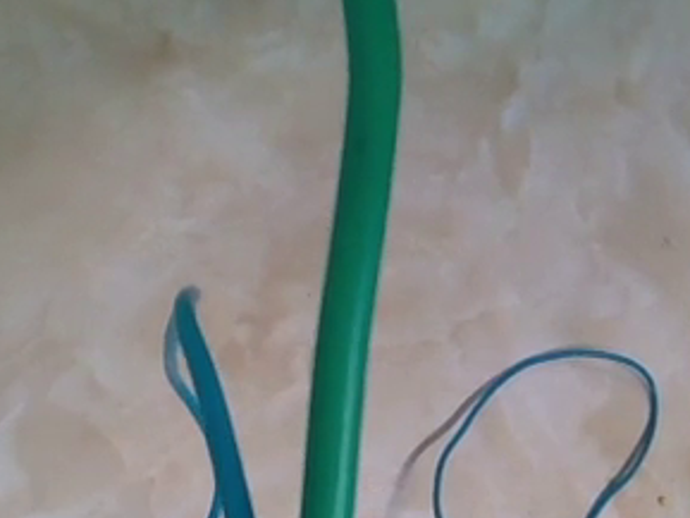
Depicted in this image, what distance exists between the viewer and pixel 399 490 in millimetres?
244

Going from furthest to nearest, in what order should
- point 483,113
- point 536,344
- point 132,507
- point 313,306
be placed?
point 483,113 → point 536,344 → point 313,306 → point 132,507

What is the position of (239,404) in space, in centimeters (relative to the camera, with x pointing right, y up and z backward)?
(-2.7, -3.7, -23.5)

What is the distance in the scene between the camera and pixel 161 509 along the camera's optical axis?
21.6 cm

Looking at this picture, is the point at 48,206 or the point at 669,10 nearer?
the point at 48,206

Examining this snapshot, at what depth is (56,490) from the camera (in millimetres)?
208

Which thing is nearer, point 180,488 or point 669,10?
point 180,488

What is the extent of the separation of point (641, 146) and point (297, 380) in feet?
0.539

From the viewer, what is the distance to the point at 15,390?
0.700ft

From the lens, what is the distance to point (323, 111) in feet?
0.930

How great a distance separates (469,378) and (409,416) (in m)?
0.024

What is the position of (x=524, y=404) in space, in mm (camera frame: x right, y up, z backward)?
(52, -42, -271)

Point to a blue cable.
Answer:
(232, 483)

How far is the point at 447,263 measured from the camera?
28.0cm

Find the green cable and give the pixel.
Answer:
[352, 244]

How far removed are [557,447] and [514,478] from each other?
0.019 m

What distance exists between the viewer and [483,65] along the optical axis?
319 millimetres

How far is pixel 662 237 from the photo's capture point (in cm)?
32.2

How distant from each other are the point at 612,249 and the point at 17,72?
189mm
